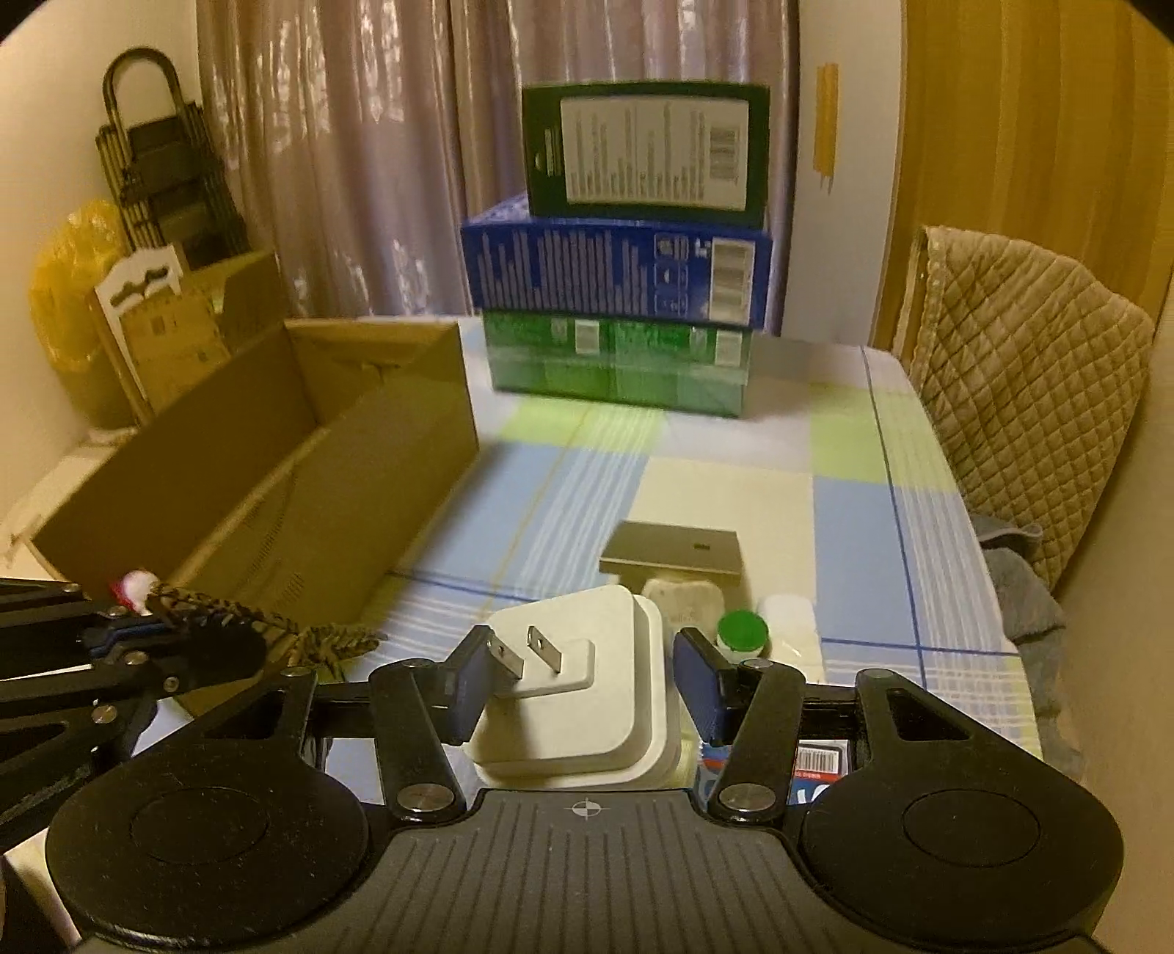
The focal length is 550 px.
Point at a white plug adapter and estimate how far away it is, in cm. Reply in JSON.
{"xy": [566, 720], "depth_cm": 11.9}
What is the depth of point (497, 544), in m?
0.41
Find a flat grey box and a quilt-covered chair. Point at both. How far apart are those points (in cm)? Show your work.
Flat grey box: pixel (676, 551), depth ~ 35.3 cm
Quilt-covered chair: pixel (1028, 397), depth ~ 52.8 cm
Gap in the image plane ~ 54.0 cm
Depth gap = 52.8 - 35.3 = 17.5 cm
Distance = sqrt(gap in the image plane**2 + depth gap**2) = sqrt(54.0**2 + 17.5**2) = 56.8 cm
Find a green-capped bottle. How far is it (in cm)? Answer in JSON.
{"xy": [743, 633], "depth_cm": 30.1}
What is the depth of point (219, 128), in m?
1.26
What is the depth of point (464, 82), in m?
1.06
